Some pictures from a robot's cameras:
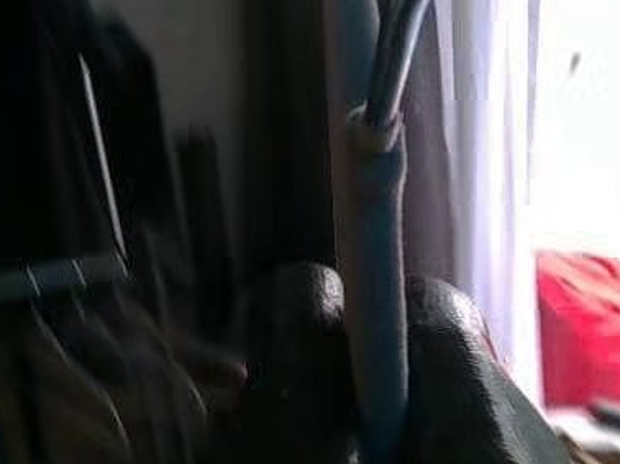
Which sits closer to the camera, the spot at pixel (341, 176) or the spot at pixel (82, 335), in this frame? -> The spot at pixel (341, 176)
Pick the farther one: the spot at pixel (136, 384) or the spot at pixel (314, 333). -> The spot at pixel (136, 384)
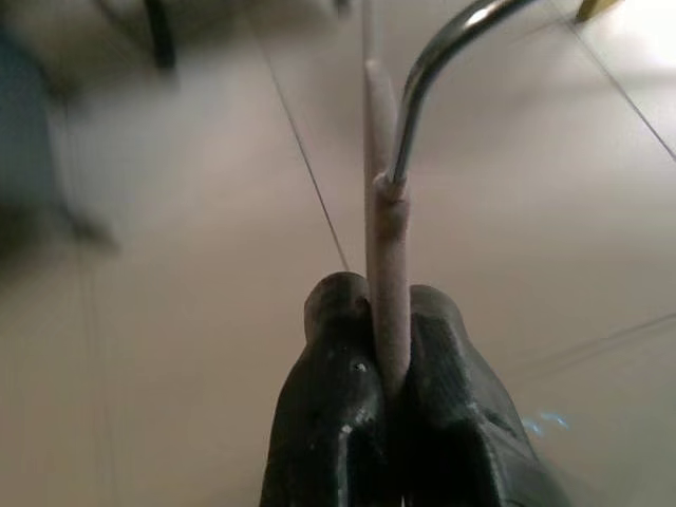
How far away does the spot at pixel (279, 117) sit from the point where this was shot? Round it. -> 96 centimetres
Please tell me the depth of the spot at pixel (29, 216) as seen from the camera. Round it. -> 81 centimetres
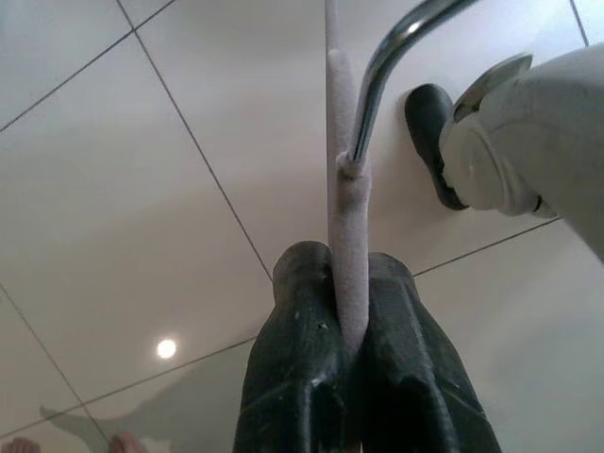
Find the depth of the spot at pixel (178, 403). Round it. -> 84 centimetres
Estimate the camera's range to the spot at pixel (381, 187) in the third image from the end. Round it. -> 6 centimetres
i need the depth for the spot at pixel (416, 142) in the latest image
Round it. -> 58 centimetres
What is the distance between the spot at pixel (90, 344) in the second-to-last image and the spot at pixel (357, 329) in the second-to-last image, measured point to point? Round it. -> 103 centimetres
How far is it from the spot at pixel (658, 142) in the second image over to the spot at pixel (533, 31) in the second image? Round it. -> 33 centimetres
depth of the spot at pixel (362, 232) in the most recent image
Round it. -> 7 centimetres
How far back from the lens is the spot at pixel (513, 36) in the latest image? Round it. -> 54 centimetres
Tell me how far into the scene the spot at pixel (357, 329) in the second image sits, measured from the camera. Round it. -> 7 centimetres
